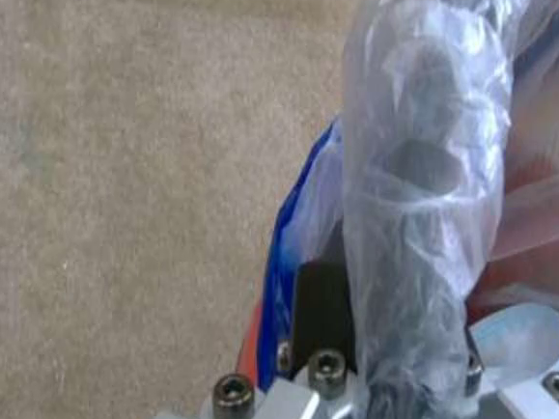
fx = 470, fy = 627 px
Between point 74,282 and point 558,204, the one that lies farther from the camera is point 74,282.
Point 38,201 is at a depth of 50.8 centimetres.
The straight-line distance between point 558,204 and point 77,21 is 58.5 centimetres.
